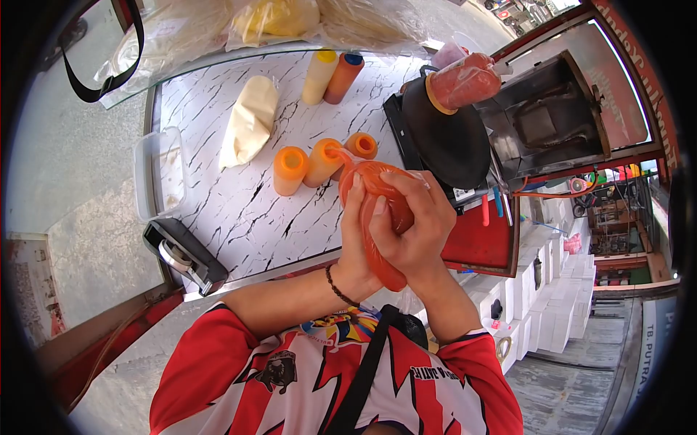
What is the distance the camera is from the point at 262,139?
45.2 cm

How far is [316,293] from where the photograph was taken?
264 millimetres

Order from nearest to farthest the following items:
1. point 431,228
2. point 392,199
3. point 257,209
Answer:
1. point 431,228
2. point 392,199
3. point 257,209

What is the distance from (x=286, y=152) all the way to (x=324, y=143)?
67 mm

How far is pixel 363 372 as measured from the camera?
0.775 feet

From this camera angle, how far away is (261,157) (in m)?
0.498

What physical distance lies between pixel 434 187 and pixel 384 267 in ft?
0.329

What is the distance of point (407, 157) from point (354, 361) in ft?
1.694

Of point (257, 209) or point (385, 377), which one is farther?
point (257, 209)

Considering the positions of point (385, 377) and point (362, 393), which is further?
point (385, 377)

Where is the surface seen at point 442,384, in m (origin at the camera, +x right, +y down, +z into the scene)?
(0.119, 0.203, 0.201)

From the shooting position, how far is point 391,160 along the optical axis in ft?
2.022

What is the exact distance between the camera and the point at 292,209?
515 mm

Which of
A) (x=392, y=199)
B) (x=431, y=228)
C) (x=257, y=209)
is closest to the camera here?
(x=431, y=228)

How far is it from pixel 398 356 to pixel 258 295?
213mm

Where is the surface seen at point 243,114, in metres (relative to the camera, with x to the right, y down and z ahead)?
(-0.235, -0.241, 0.431)

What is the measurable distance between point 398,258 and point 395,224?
0.035 m

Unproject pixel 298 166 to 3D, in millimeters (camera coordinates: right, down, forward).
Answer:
(-76, -86, 343)

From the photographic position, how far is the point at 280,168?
0.337m

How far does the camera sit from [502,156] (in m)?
0.805

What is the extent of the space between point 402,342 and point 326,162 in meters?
0.320

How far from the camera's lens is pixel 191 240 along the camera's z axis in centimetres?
42.7
